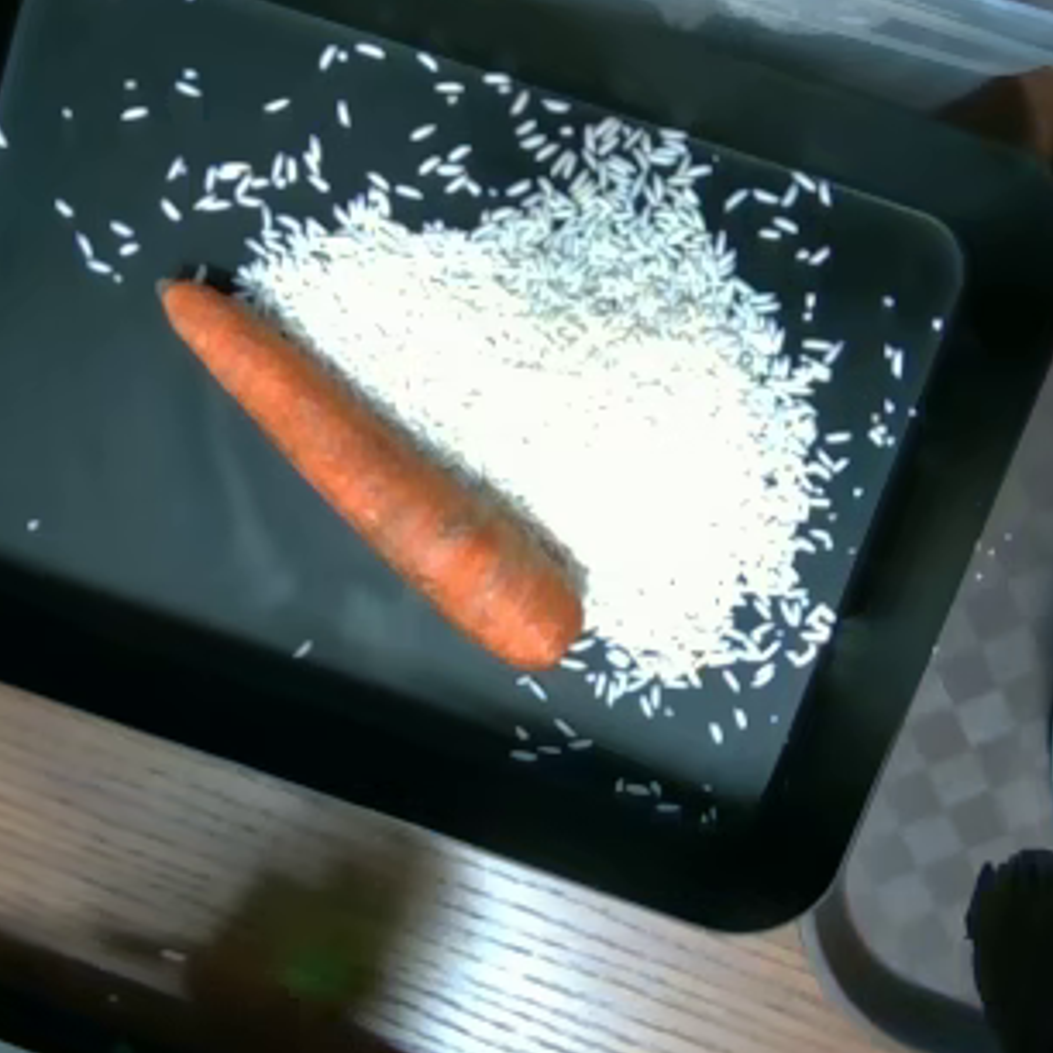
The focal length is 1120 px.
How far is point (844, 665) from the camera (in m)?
0.283
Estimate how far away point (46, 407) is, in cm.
29.7
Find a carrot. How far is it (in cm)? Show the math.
Pixel: (359, 466)
Edges: (164, 289), (574, 640)
Apparent size = √((574 − 164)² + (640 − 289)²) = 540 px
Real size ≈ 13.4 cm
Depth = focal length × real size ÷ apparent size = 1120 × 13.4 ÷ 540 = 27.8 cm
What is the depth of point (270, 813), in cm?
30.8
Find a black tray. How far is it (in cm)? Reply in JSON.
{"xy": [73, 418], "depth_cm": 29.7}
